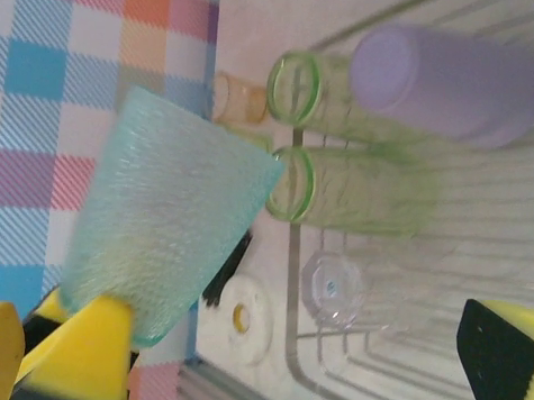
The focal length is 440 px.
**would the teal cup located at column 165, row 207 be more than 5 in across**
no

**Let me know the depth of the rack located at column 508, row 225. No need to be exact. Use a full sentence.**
In this image, the depth of the rack located at column 508, row 225 is roughly 36 cm.

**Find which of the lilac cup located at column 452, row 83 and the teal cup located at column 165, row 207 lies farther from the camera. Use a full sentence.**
When the lilac cup located at column 452, row 83 and the teal cup located at column 165, row 207 are compared by camera distance, the farther is the lilac cup.

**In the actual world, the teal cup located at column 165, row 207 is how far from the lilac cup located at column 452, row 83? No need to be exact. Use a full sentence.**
The straight-line distance between the teal cup located at column 165, row 207 and the lilac cup located at column 452, row 83 is 21 cm.

